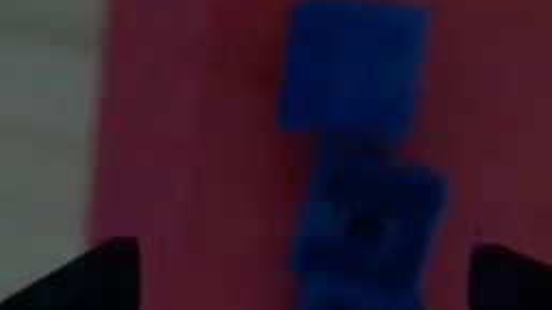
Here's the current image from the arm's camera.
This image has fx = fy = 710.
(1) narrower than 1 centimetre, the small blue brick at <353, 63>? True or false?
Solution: false
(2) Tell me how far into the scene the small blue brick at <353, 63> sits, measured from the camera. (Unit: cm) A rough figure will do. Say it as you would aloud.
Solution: seventeen centimetres
